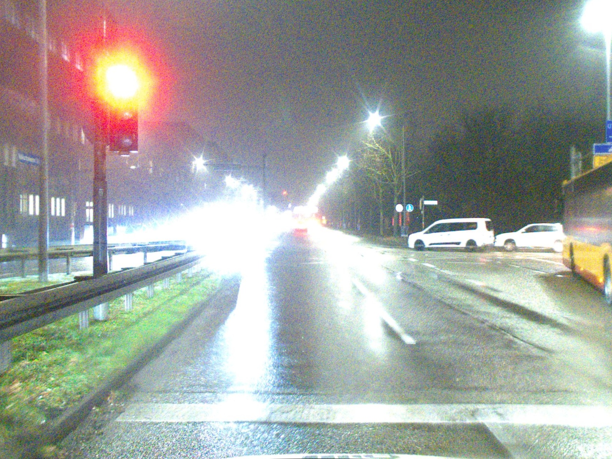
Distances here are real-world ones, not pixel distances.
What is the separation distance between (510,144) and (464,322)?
48688 millimetres

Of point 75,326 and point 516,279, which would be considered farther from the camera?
point 516,279

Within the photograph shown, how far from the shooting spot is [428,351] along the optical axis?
7684mm

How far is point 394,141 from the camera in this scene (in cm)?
5639

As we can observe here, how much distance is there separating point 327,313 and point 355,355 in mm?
3620

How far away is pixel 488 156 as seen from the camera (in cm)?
6690

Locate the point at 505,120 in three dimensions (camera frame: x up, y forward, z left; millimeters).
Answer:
(11511, 68113, -22109)

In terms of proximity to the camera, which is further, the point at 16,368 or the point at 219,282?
the point at 219,282

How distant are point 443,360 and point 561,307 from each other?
586 cm

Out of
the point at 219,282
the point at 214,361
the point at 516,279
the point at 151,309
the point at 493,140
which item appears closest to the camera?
the point at 214,361

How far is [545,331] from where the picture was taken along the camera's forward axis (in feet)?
29.6

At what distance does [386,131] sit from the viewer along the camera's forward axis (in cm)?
5600

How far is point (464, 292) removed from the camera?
14.0 metres

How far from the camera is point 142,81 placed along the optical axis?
8.71 m

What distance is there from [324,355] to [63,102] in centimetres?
6279

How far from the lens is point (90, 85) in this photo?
8591 mm

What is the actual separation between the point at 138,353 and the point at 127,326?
56.1 inches

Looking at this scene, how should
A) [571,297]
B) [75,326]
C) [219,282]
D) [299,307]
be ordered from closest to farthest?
[75,326], [299,307], [571,297], [219,282]

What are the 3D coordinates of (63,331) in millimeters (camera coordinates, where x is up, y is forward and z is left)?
(-1159, 7474, 2902)

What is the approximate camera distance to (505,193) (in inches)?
2514

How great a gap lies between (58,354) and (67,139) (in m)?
62.4

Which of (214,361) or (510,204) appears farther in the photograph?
(510,204)

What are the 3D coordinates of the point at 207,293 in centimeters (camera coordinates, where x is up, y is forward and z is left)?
(-119, 1207, 192)
